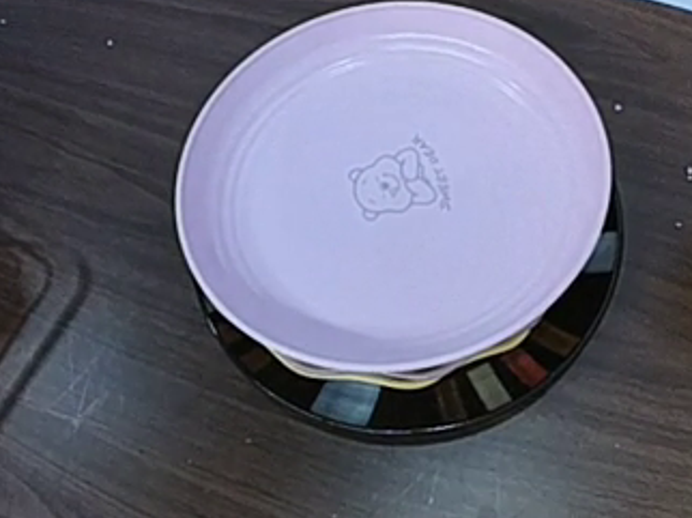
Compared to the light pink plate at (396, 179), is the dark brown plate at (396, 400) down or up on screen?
Down
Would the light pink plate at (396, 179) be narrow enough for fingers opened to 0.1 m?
No
